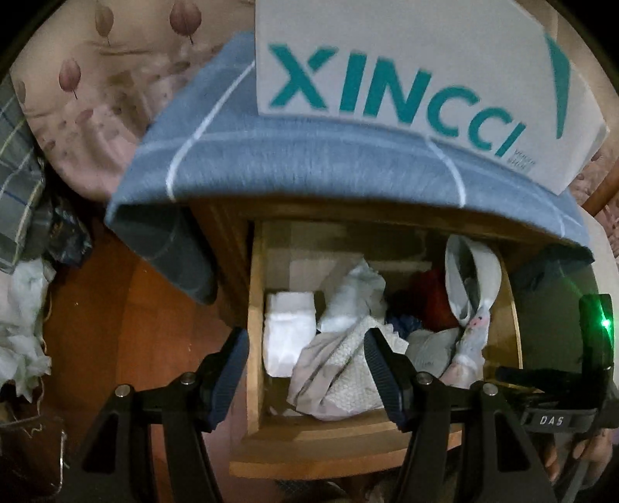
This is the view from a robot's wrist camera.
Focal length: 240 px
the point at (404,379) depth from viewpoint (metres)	0.074
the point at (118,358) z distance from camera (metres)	0.433
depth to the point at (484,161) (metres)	0.112
